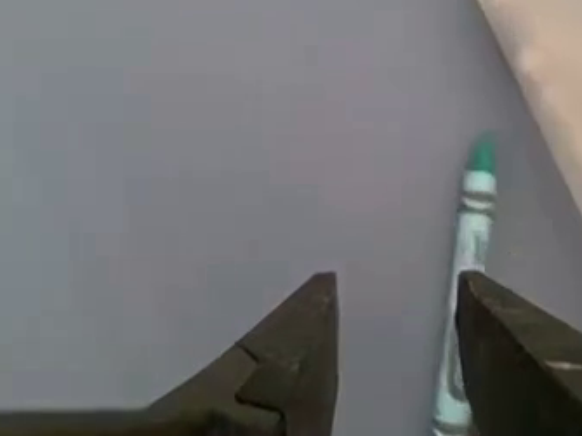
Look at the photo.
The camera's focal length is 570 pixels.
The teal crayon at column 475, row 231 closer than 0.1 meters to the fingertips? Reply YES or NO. YES
